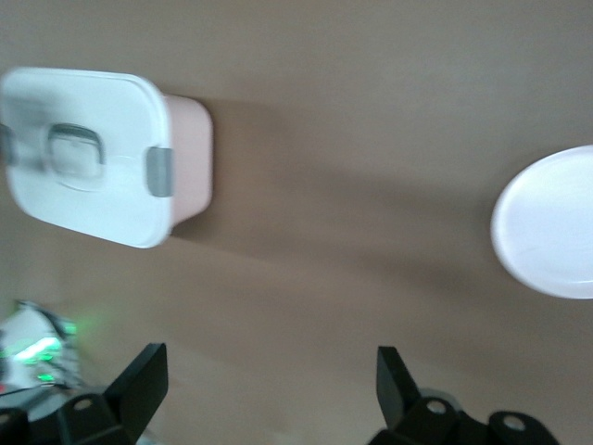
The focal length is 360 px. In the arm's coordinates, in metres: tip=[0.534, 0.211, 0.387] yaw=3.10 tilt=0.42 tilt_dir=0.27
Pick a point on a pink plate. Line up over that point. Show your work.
Pink plate: at (547, 227)
Spot straight below the gripper: (396, 204)
Gap right in the picture ≈ 0.187 m
Gap up in the picture ≈ -0.016 m
Picture right, in the arm's axes = (cos(yaw), sin(yaw)) = (cos(3.10), sin(3.10)) = (-0.999, 0.042)
Picture up, in the arm's axes = (-sin(yaw), cos(yaw)) = (-0.042, -0.999)
Move = gap right × picture right + gap up × picture up = 0.187 × (-0.999, 0.042) + (-0.016) × (-0.042, -0.999) = (-0.186, 0.024) m
New position = tip + move = (0.534, 0.211) + (-0.186, 0.024) = (0.348, 0.235) m
Length of the move = √((-0.186)² + 0.024²) = 0.188 m
Lined up before the move (within 0.02 m)? 0.188 ≥ 0.02, so no
